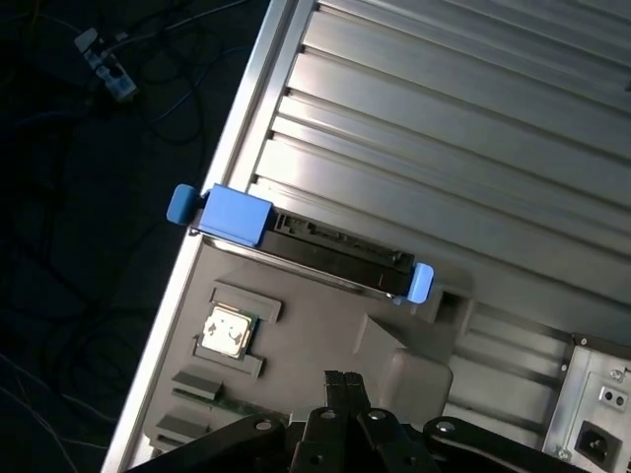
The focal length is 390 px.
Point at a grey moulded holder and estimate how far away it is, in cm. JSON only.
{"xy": [296, 325], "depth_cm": 31.3}
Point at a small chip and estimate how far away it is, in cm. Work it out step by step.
Location: (227, 330)
Edges: (205, 323), (250, 340)
Apparent size = √((250 - 205)² + (340 - 323)²) = 48 px
Physical size ≈ 3.6 cm
Depth = focal length · physical size / apparent size = 390 · 3.6 / 48 = 29.2 cm
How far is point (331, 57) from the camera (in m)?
0.330
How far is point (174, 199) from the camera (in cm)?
15.8
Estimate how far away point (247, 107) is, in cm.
32.6
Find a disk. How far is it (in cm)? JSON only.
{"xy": [330, 246], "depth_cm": 16.9}
